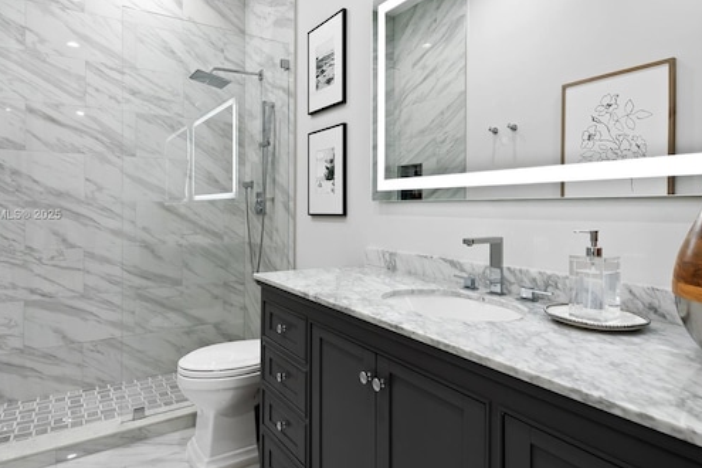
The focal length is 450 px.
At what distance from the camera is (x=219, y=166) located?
2.77 metres

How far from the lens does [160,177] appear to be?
2.83m

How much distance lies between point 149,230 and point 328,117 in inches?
55.6

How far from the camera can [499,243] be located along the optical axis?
1.40 metres

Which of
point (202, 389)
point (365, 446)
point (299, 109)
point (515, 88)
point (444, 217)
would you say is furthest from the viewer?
point (299, 109)

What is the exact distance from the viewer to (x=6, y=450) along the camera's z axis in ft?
6.68

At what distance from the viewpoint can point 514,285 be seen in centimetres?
140

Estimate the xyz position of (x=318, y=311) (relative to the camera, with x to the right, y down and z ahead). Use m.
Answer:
(-0.10, 0.23, 1.37)

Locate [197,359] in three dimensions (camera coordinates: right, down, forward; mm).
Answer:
(-715, 582, 2098)

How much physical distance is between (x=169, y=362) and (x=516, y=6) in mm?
2772

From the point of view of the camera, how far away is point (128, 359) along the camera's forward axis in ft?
9.29

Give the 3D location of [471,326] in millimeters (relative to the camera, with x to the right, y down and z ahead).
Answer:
(260, 201, 1001)

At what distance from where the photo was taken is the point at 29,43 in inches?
99.0

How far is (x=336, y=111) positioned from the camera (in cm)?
223

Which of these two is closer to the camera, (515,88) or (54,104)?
(515,88)

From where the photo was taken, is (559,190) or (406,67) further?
(406,67)

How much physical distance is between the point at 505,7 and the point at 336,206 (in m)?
1.13

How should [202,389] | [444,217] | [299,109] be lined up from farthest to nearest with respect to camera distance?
1. [299,109]
2. [202,389]
3. [444,217]

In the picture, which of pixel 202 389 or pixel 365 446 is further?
pixel 202 389

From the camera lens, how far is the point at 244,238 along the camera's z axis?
2964mm

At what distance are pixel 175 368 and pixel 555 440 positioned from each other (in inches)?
108

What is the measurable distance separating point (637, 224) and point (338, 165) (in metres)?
1.35

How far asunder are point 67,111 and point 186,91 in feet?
2.31
